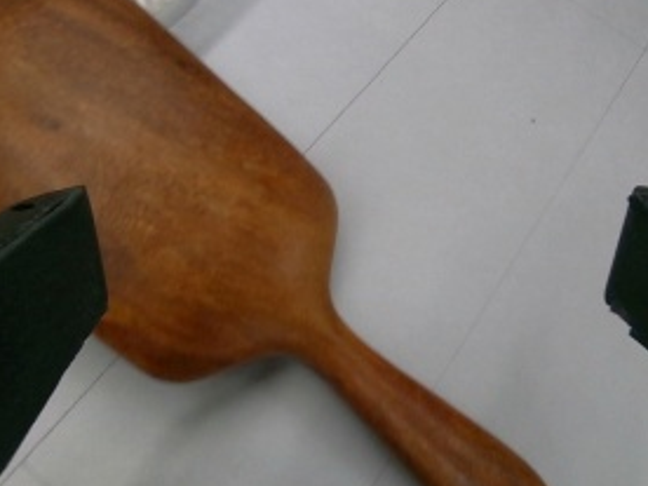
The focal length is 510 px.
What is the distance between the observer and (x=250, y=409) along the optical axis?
0.170 meters

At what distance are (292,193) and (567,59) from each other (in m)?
0.169

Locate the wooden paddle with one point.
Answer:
[156,205]

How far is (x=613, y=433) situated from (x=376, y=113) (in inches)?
6.05

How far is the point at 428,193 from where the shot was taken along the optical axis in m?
0.207

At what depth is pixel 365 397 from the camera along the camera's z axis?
154 millimetres

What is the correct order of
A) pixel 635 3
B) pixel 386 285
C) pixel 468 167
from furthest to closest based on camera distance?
1. pixel 635 3
2. pixel 468 167
3. pixel 386 285

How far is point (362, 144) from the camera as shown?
0.692ft

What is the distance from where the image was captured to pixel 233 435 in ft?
0.545

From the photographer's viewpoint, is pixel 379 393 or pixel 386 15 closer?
pixel 379 393

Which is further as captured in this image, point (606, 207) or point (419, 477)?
point (606, 207)

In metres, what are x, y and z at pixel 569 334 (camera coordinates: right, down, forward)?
(0.095, 0.035, 0.195)

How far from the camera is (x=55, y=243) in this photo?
7.4 centimetres

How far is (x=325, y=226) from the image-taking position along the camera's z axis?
159 mm

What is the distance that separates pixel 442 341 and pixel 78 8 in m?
0.161

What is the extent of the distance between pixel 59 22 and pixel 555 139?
196mm

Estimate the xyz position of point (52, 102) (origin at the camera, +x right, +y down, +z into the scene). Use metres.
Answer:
(-0.075, -0.039, 0.140)

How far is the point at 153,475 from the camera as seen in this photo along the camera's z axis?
0.521ft
